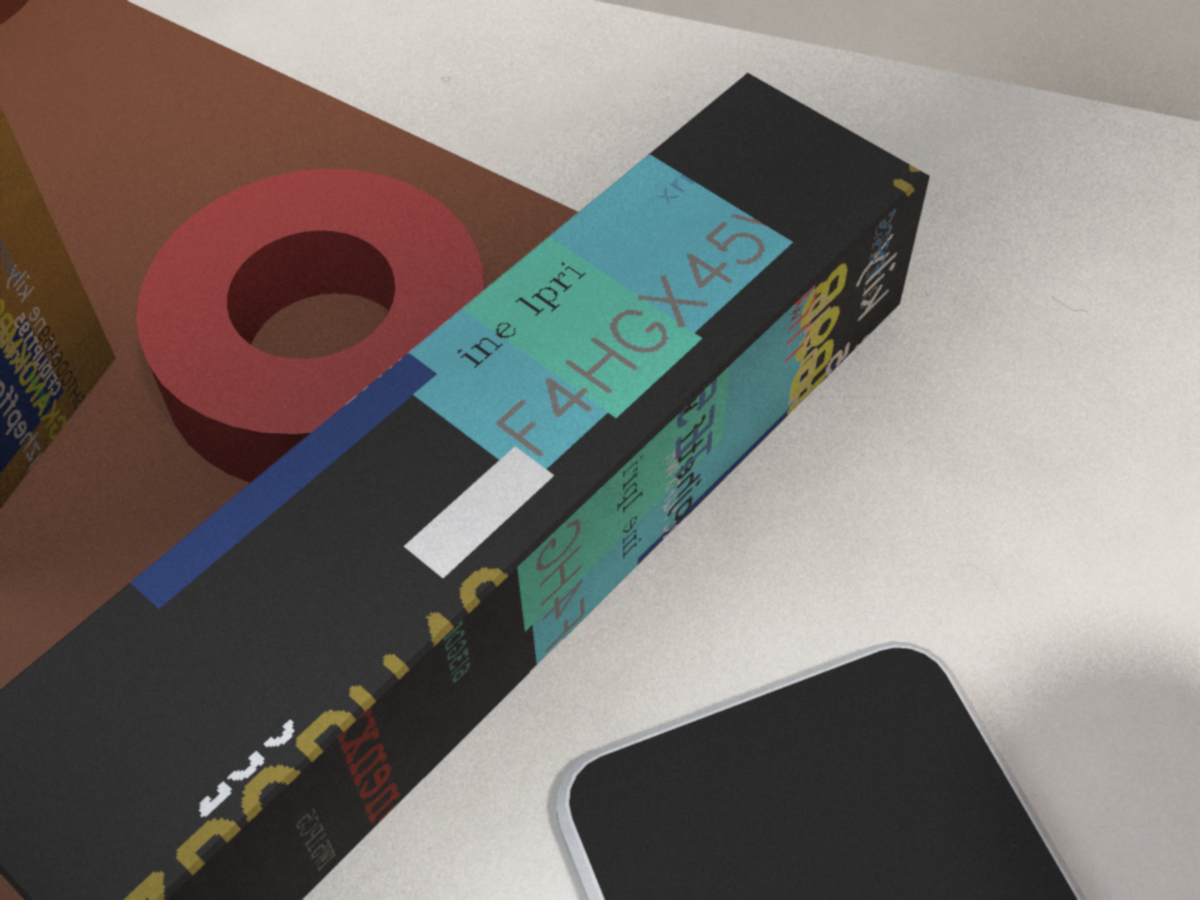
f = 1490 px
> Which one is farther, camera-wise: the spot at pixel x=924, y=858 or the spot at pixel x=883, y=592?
Of the pair the spot at pixel x=924, y=858 and the spot at pixel x=883, y=592, the one farther out is the spot at pixel x=883, y=592.
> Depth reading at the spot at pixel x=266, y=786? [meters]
The depth of the spot at pixel x=266, y=786 is 0.21 m.
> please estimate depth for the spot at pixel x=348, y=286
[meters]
From the viewpoint of this photo, the spot at pixel x=348, y=286 is 0.31 m away.
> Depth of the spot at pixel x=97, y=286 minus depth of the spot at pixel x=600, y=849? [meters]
The depth of the spot at pixel x=97, y=286 exceeds that of the spot at pixel x=600, y=849 by 0.08 m.
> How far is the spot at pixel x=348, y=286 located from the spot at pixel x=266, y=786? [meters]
From the spot at pixel x=348, y=286 to the spot at pixel x=266, y=786 it is 0.13 m.
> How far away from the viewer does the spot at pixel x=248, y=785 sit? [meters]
The estimated depth of the spot at pixel x=248, y=785 from the camera is 0.21 m.
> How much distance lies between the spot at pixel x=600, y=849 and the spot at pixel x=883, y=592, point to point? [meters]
The spot at pixel x=600, y=849 and the spot at pixel x=883, y=592 sit about 0.07 m from each other.
